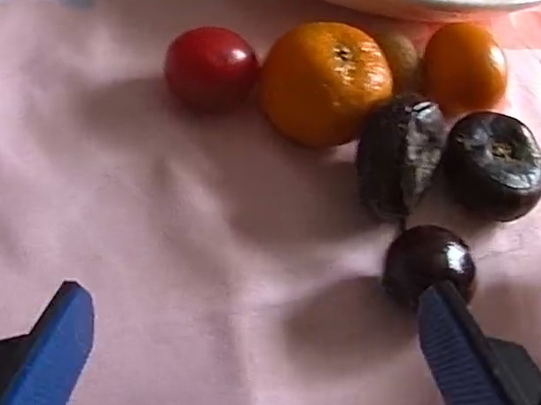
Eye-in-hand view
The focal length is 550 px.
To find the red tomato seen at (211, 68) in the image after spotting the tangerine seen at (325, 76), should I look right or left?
left

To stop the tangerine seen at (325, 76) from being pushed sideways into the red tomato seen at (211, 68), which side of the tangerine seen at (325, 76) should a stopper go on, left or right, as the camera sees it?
left

